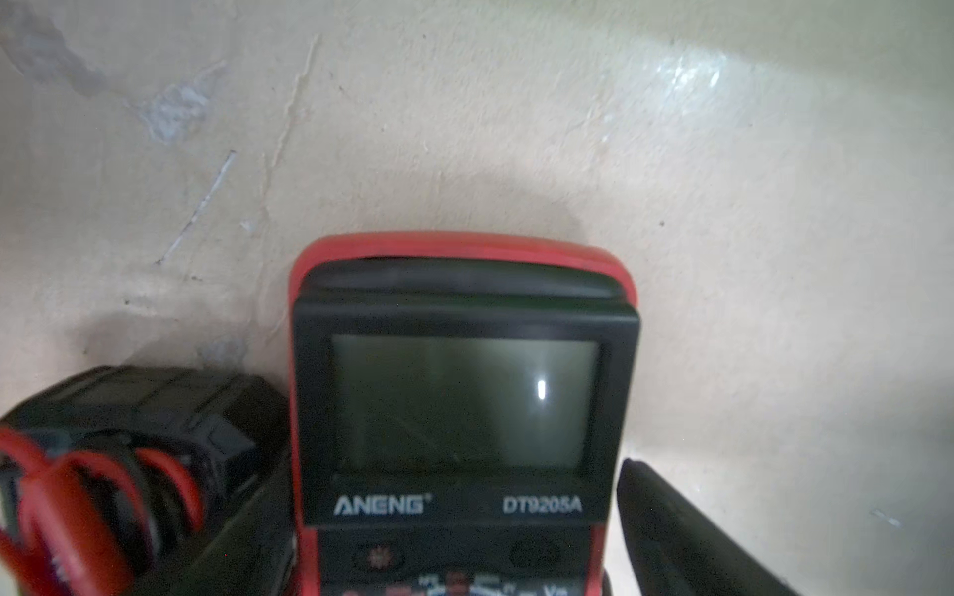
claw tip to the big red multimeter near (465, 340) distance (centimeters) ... 4.5
